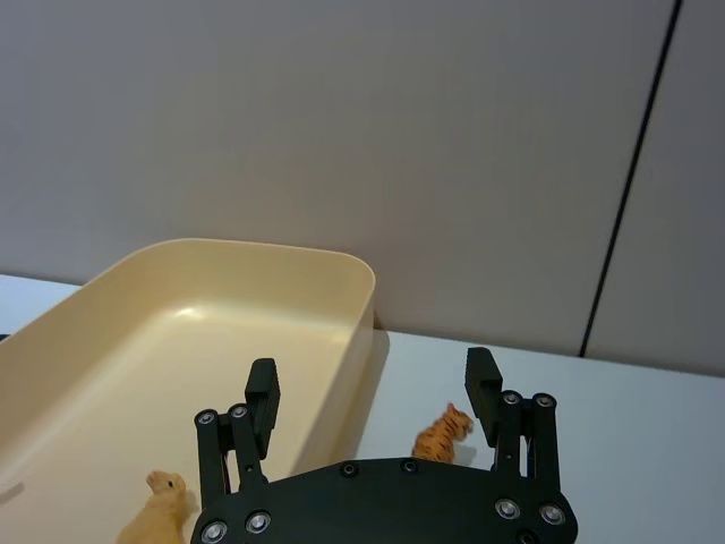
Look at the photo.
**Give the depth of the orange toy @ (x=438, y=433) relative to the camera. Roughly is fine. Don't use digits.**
two hundred seventy-seven millimetres

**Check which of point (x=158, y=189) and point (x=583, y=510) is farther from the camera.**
point (x=158, y=189)

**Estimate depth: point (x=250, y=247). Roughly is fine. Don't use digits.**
four hundred thirty-two millimetres

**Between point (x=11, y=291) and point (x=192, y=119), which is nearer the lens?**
point (x=192, y=119)

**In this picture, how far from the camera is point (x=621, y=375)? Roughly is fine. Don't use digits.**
three hundred eighty-three millimetres

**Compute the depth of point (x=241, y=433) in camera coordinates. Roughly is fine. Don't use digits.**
one hundred forty-four millimetres

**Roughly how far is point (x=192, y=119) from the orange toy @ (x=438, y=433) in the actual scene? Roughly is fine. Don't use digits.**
three hundred twenty-five millimetres

